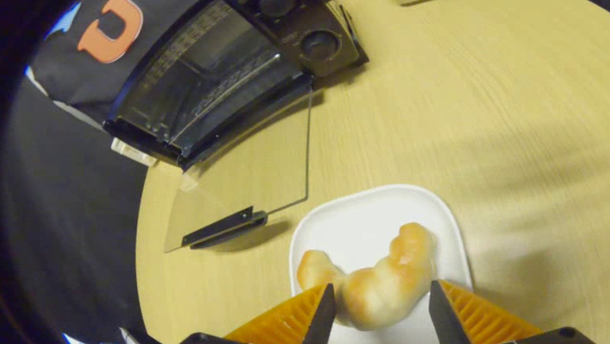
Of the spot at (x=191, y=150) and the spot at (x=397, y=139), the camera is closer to the spot at (x=397, y=139).
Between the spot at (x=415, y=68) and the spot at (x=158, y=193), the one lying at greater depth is the spot at (x=158, y=193).
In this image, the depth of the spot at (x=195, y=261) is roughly 0.33 metres.
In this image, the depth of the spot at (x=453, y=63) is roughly 0.20 metres.
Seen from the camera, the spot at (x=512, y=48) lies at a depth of 0.16 metres.
